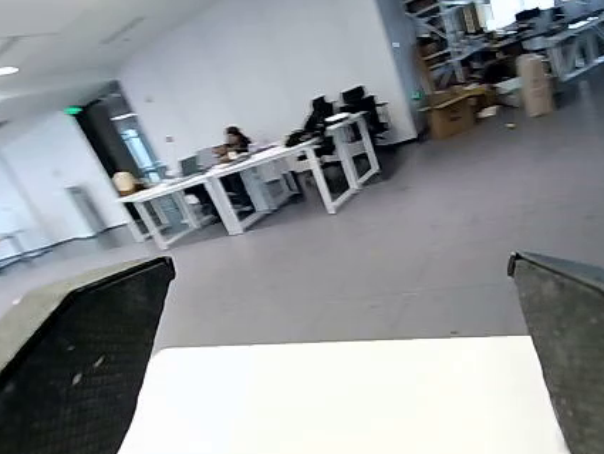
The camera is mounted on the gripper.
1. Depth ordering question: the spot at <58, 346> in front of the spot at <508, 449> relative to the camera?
Yes.
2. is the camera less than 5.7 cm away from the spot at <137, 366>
No.
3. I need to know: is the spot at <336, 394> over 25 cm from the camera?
Yes.
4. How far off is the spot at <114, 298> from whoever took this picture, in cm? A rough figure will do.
8 cm.
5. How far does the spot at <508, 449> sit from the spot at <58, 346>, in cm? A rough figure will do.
35 cm.
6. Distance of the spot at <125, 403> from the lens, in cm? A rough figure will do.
8 cm.
